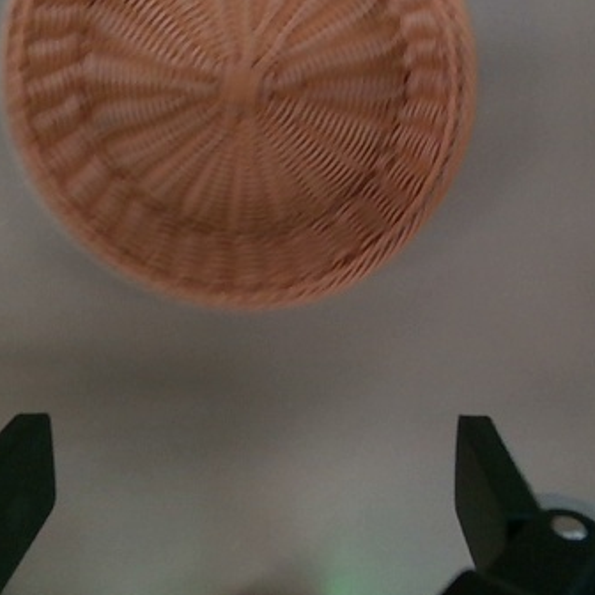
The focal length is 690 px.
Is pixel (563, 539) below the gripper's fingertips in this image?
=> yes
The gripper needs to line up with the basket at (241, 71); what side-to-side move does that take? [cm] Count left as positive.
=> 3.3
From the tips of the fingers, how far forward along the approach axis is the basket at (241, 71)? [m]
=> 0.316
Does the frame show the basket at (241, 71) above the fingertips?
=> yes
